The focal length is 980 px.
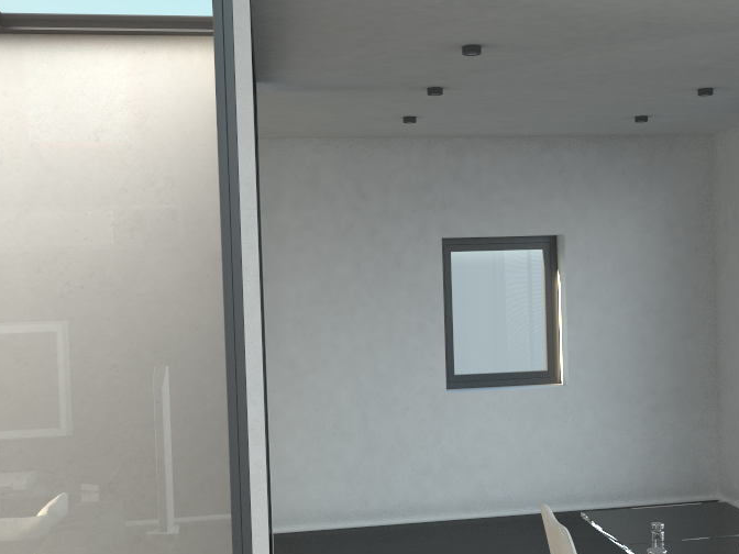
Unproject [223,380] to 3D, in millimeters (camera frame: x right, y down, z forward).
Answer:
(-441, 316, 3000)

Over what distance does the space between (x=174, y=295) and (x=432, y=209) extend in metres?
4.04

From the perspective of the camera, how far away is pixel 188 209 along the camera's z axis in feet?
9.81

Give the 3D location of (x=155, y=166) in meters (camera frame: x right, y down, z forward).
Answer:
(-0.64, -0.33, 2.98)

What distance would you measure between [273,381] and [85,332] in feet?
12.6

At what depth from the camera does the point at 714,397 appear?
7063 millimetres

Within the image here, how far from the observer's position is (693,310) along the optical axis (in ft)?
23.1

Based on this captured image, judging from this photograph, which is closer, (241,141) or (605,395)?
(241,141)

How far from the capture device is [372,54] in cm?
421

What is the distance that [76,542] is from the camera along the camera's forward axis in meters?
2.96

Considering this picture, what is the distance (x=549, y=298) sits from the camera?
7.14 meters

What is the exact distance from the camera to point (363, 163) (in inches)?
268

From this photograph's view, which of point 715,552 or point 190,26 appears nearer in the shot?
point 190,26

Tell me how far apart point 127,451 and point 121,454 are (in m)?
0.02

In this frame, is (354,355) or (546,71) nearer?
(546,71)

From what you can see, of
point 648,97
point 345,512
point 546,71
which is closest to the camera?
point 546,71

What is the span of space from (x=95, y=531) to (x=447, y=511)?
167 inches

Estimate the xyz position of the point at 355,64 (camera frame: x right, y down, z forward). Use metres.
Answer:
(-0.06, -0.95, 4.41)

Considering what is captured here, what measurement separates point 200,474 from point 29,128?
1.14 meters

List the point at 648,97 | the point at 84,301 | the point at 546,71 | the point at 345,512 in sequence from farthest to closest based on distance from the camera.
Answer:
1. the point at 345,512
2. the point at 648,97
3. the point at 546,71
4. the point at 84,301

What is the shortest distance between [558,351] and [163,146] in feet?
15.5

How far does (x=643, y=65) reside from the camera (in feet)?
14.8

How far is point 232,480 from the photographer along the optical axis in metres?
3.00
